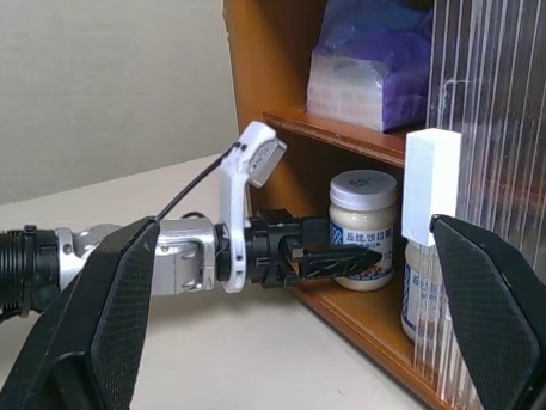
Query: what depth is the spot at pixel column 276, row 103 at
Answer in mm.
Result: It's roughly 409 millimeters from the lens.
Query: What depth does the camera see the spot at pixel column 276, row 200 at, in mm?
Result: It's 439 millimeters away.
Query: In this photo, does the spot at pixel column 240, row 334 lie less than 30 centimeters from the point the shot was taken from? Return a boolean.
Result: false
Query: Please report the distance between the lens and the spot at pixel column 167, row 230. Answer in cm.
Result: Its depth is about 34 centimeters.
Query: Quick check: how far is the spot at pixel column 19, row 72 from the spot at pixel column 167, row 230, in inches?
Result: Somewhere around 28 inches.
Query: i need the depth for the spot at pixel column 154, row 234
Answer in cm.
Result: The depth is 11 centimeters.
